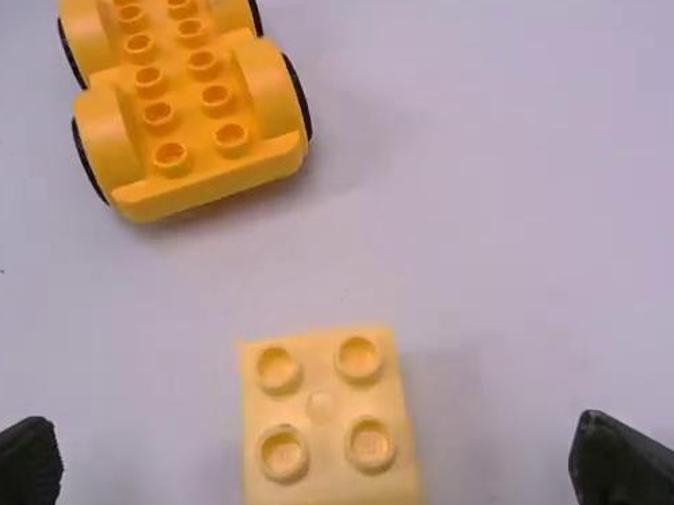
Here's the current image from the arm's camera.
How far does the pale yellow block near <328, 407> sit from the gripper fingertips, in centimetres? 0.7
